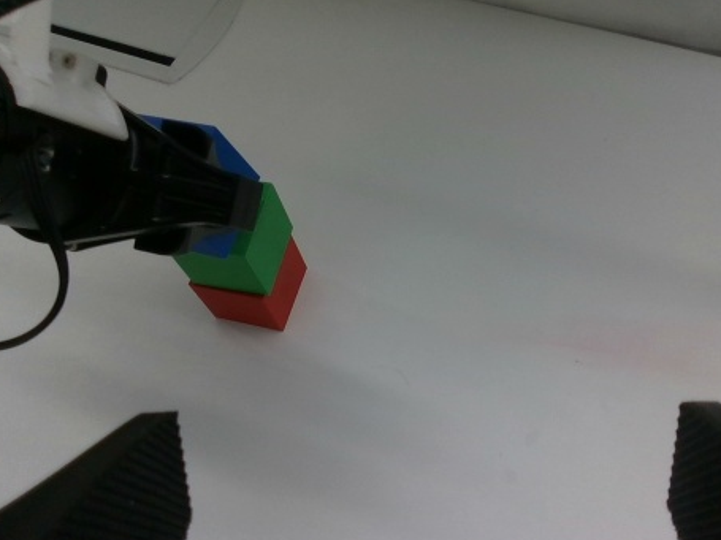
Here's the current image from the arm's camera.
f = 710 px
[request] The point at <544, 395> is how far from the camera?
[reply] 0.429 meters.
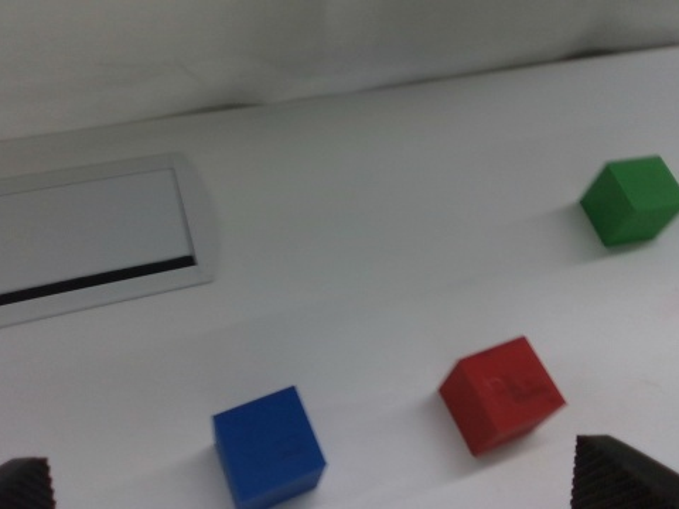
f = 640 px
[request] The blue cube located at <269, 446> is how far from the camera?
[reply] 0.340 meters.
